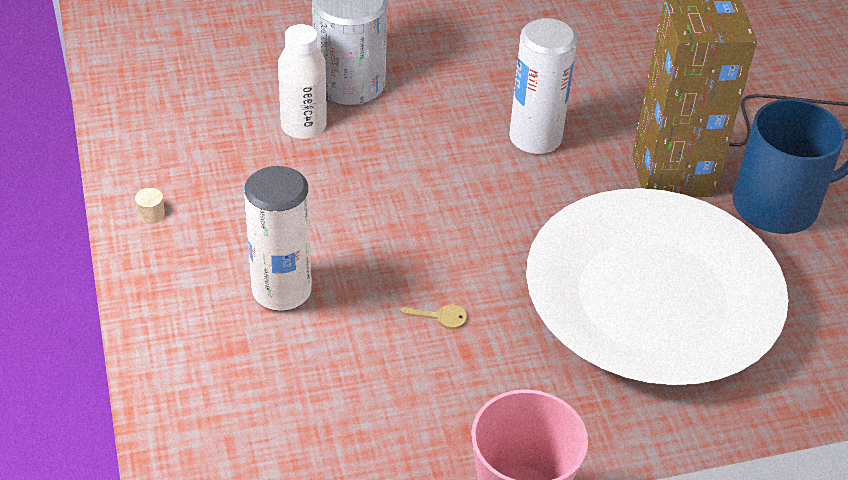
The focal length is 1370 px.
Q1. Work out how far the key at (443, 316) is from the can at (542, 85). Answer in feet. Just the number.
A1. 0.8

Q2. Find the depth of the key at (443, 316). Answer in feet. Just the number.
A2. 4.0

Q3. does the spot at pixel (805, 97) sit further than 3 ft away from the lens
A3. yes

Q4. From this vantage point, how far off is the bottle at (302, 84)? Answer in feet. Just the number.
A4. 4.3

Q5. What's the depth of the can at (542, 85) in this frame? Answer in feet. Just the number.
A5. 4.3

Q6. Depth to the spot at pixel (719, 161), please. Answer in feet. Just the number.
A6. 4.3

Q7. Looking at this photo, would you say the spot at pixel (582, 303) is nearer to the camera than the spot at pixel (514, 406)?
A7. no

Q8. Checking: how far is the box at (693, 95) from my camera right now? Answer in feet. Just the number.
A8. 4.1

